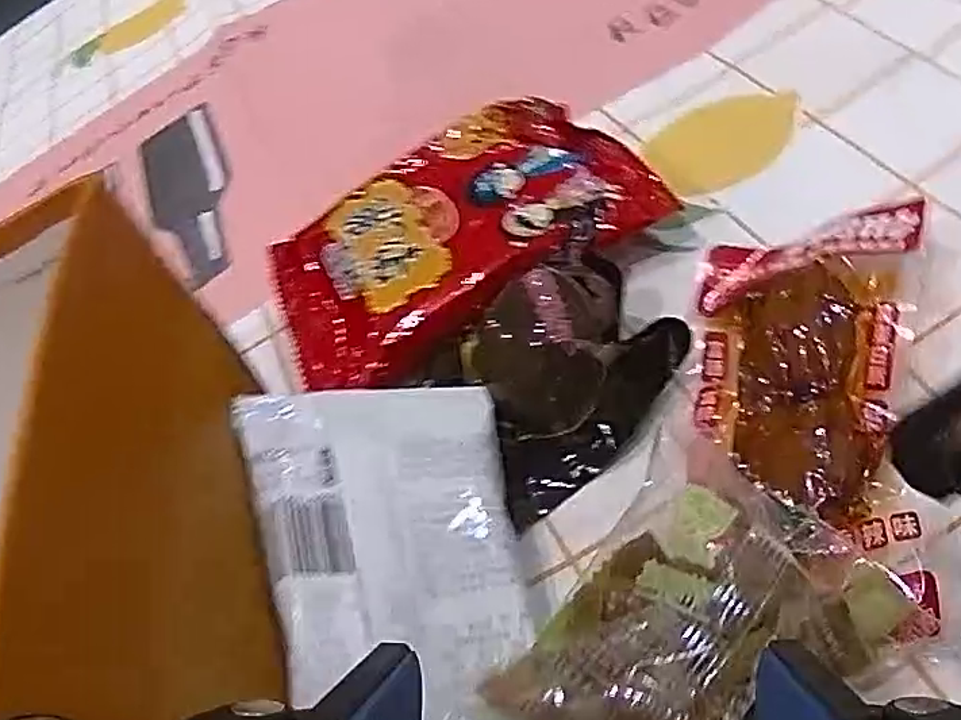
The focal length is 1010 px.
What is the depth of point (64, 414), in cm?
15.6
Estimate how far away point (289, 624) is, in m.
0.197
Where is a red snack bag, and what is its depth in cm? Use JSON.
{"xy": [406, 262], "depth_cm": 29.2}
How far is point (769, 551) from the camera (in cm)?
17.6
